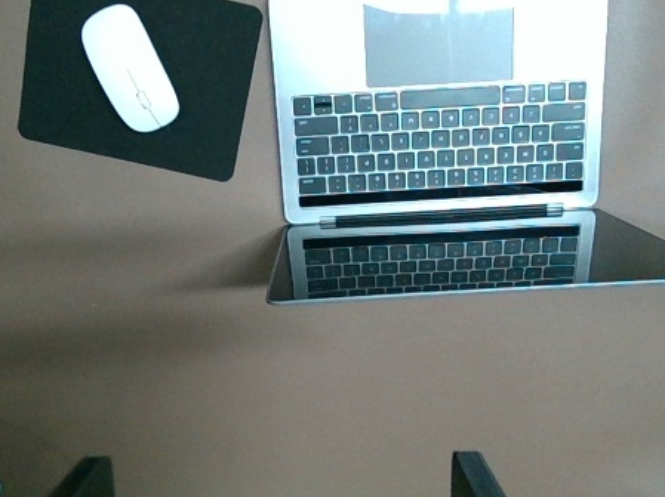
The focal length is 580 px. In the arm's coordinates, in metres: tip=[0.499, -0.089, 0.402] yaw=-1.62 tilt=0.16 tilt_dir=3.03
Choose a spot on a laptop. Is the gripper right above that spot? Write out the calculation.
Laptop: pixel (440, 104)
Where the gripper would land: (314, 211)
Gap right in the image ≈ 0.118 m
Gap up in the image ≈ 0.098 m
Image right, in the arm's axes = (cos(yaw), sin(yaw)) = (cos(-1.62), sin(-1.62)) = (-0.049, -0.999)
Image up, in the arm's axes = (-sin(yaw), cos(yaw)) = (0.999, -0.049)
Move = gap right · image right + gap up · image up = 0.118 · (-0.049, -0.999) + 0.098 · (0.999, -0.049) = (0.092, -0.123) m
Goal = tip + move = (0.499, -0.089) + (0.092, -0.123) = (0.591, -0.212) m
Distance to move = √(0.092² + (-0.123)²) = 0.154 m
Lined up (within 0.02 m)? 0.154 ≥ 0.02, so no
